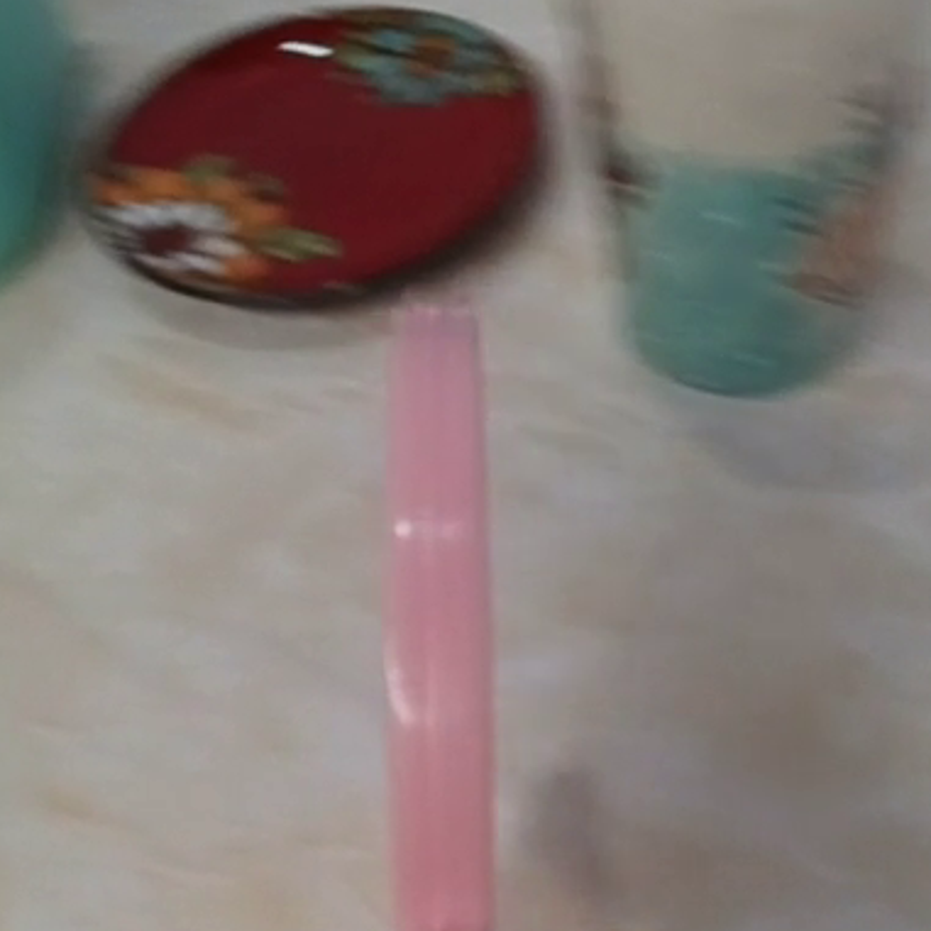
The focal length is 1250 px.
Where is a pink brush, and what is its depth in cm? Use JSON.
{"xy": [436, 475], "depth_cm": 11.9}
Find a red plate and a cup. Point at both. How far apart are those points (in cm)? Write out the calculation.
Red plate: at (323, 157), depth ≈ 42.4 cm
Cup: at (758, 79), depth ≈ 25.1 cm
Gap across the image ≈ 11.2 cm
Depth gap = 42.4 − 25.1 = 17.3 cm
Distance = √(gap across the image² + depth gap²) = √(11.2² + 17.3²) = 20.6 cm
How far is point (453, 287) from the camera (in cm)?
38.8
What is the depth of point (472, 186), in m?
0.399
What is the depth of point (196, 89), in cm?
44.8
